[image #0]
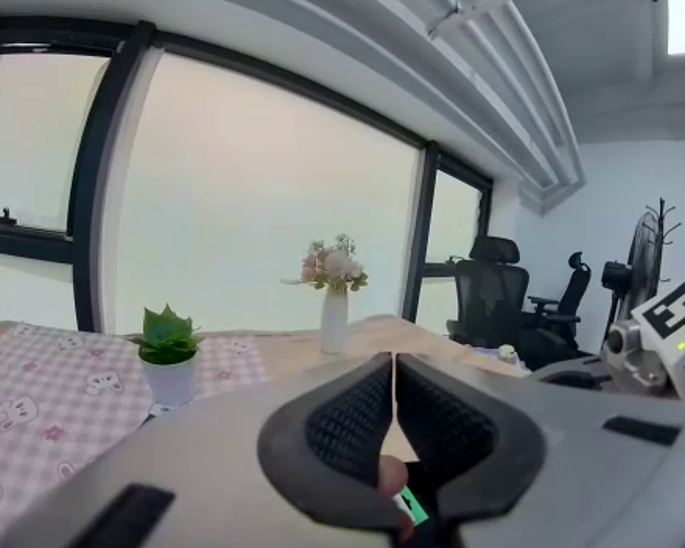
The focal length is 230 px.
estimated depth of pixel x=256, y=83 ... 88.3 centimetres
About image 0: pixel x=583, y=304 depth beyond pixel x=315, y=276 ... 114.0 centimetres
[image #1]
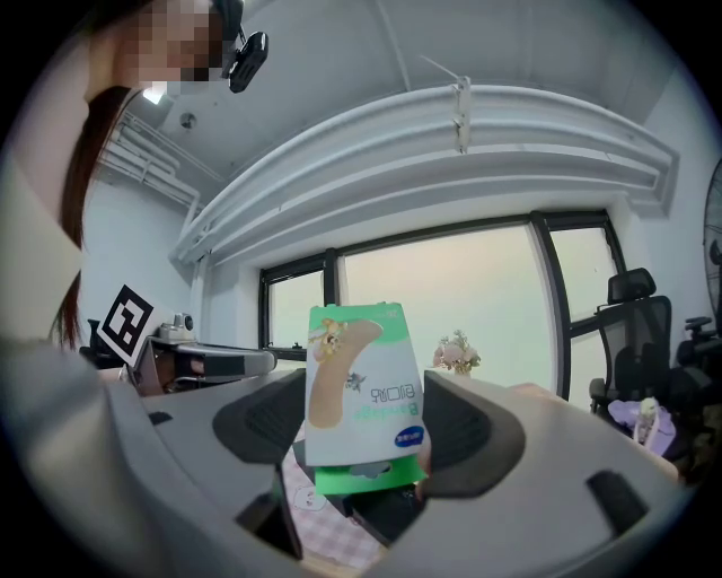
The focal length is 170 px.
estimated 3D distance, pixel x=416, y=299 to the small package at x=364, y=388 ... 120.1 centimetres
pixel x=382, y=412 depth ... 8.1 centimetres
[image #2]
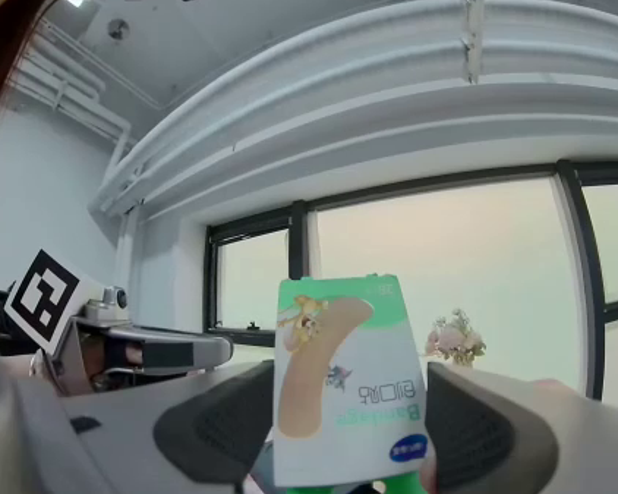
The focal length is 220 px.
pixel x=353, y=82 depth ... 81.3 centimetres
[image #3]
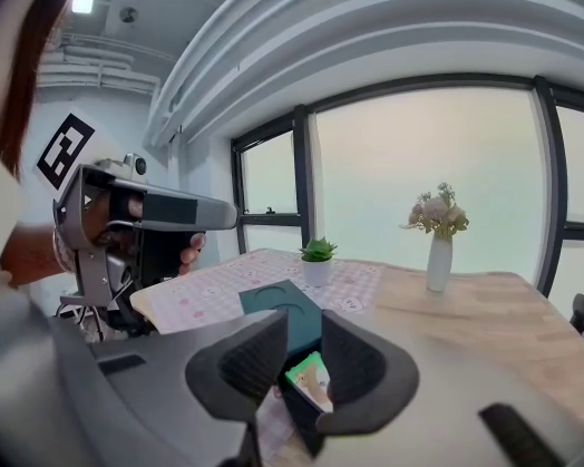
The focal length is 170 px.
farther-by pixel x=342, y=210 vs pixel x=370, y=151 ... 21.5 centimetres
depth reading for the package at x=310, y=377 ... 22.3 centimetres
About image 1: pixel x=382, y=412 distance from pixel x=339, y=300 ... 132.5 centimetres
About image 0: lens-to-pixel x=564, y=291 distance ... 193.8 centimetres
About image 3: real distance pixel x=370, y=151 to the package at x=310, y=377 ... 118.8 centimetres
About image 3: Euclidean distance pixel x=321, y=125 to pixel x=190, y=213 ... 134.8 centimetres
